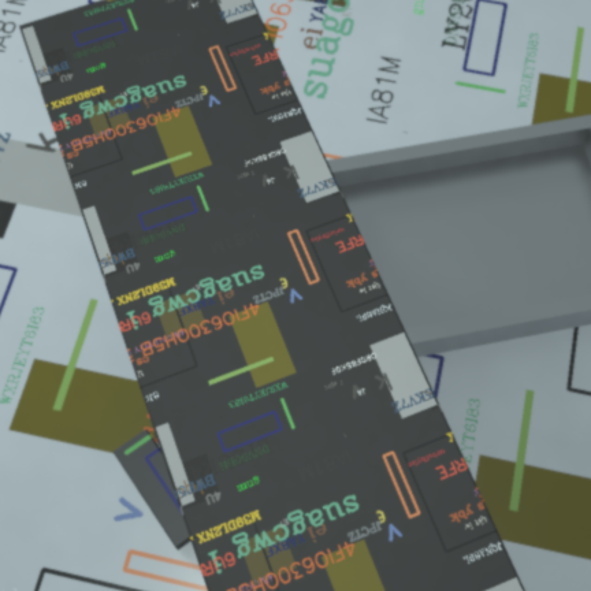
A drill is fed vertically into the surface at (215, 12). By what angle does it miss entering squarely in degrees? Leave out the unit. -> 0
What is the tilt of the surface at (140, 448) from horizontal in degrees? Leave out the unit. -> 0
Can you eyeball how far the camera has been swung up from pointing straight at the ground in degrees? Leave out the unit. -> 22
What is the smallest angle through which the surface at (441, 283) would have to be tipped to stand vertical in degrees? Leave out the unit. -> 90
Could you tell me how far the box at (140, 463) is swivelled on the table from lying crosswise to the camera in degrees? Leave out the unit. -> 54
